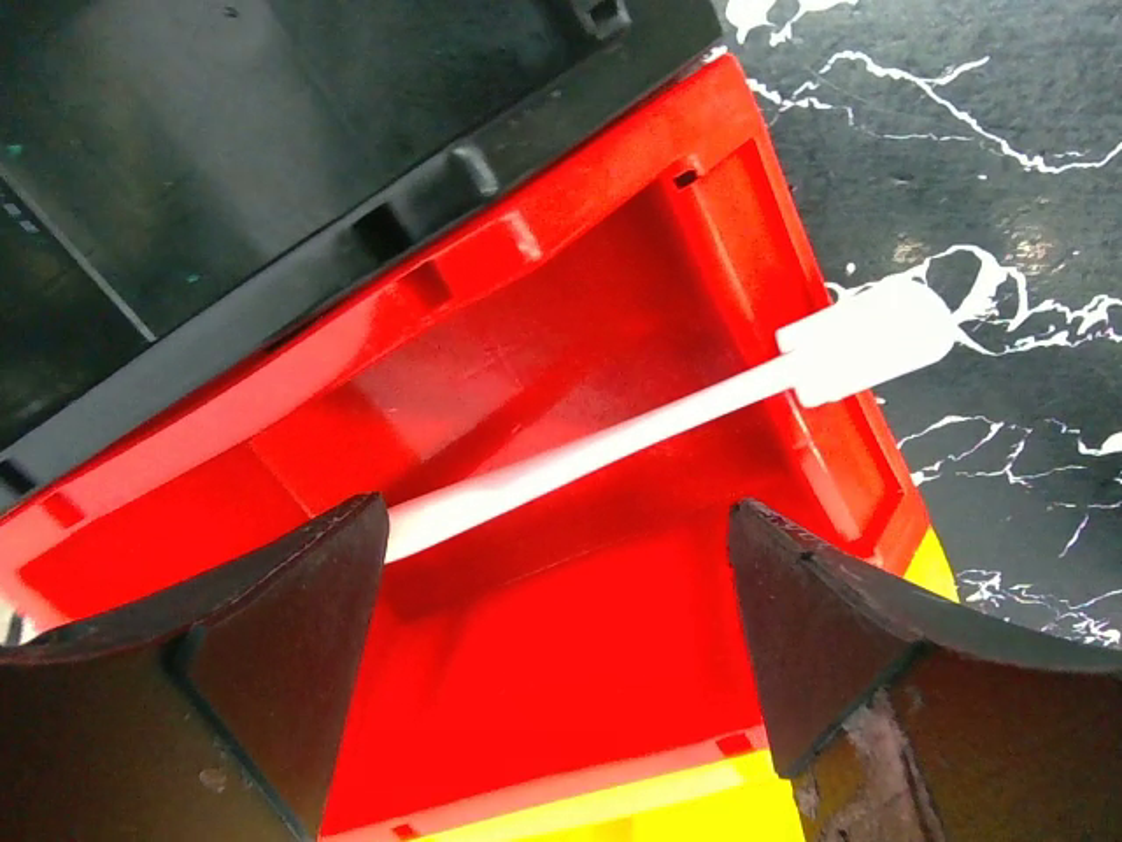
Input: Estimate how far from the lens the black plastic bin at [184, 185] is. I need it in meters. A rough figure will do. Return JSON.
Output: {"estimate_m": 0.17}
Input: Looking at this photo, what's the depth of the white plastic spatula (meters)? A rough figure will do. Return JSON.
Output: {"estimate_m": 0.12}
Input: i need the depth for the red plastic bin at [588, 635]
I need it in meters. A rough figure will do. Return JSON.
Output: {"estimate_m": 0.19}
